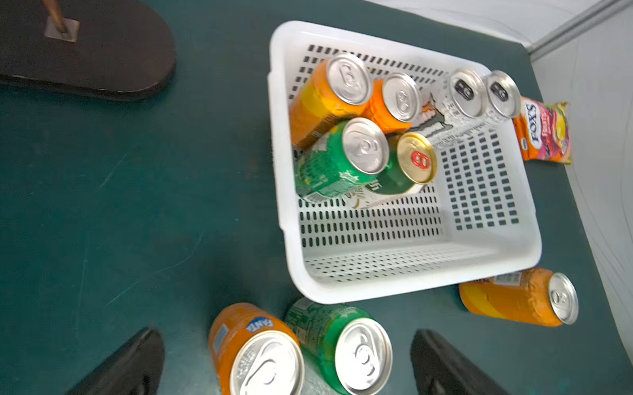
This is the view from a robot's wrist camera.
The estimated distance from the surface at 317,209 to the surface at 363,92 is 0.147 meters.
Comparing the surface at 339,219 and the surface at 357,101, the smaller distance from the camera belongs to the surface at 357,101.
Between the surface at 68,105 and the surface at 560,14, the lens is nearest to the surface at 68,105.
